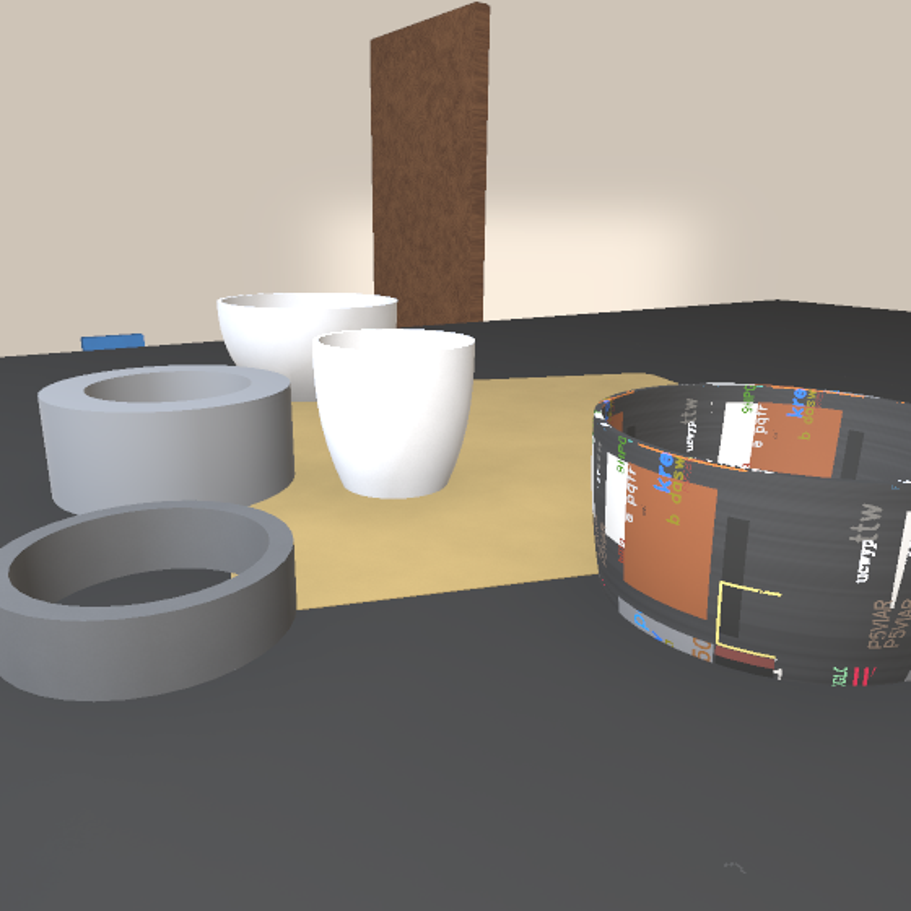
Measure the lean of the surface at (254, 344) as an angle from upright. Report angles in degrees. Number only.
12
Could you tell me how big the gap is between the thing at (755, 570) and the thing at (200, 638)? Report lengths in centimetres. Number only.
10
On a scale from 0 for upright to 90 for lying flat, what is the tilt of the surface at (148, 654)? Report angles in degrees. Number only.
0
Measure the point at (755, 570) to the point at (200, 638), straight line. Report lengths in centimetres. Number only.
15
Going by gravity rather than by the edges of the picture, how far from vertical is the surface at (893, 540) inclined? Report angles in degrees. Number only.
2
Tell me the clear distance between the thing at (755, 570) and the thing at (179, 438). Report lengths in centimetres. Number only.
15
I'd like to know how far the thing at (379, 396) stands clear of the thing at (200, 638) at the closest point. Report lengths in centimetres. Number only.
8
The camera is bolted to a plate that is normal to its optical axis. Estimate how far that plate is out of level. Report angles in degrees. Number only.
73
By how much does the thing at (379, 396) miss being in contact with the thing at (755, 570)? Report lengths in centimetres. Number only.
8
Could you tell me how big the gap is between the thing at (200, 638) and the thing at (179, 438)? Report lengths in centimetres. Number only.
4
